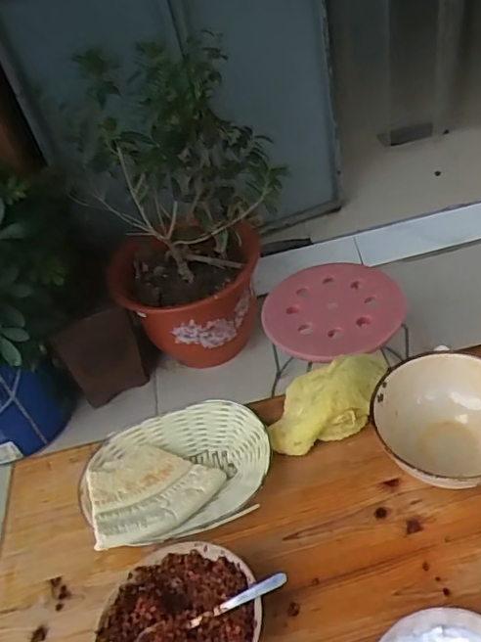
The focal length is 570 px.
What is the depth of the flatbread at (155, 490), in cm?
64.5
